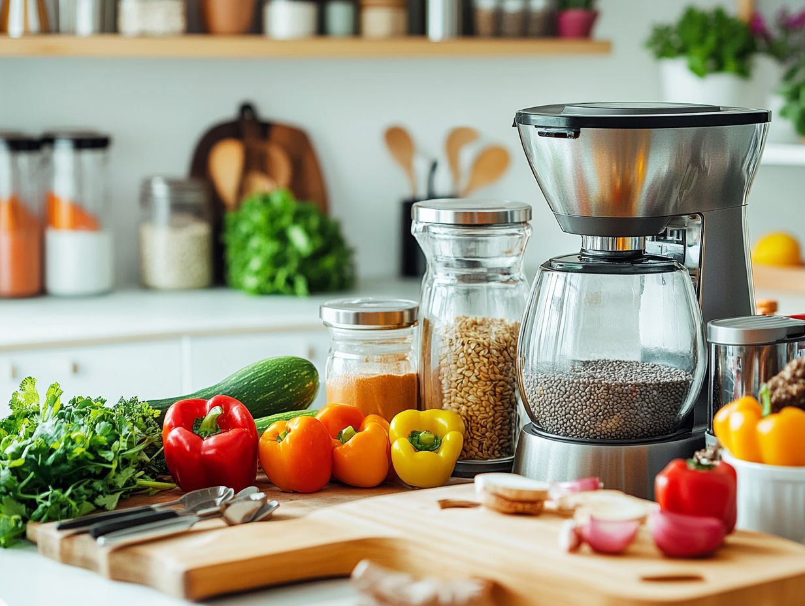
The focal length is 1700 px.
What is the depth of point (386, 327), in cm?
149.5
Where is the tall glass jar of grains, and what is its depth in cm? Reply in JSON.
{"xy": [474, 320], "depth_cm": 149.2}
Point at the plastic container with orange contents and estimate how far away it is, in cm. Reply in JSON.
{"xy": [77, 215], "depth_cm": 254.2}
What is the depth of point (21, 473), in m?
1.356
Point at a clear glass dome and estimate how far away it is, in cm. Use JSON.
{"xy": [611, 348], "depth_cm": 141.5}
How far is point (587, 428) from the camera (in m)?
1.402
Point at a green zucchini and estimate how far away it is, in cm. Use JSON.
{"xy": [261, 388], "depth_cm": 162.1}
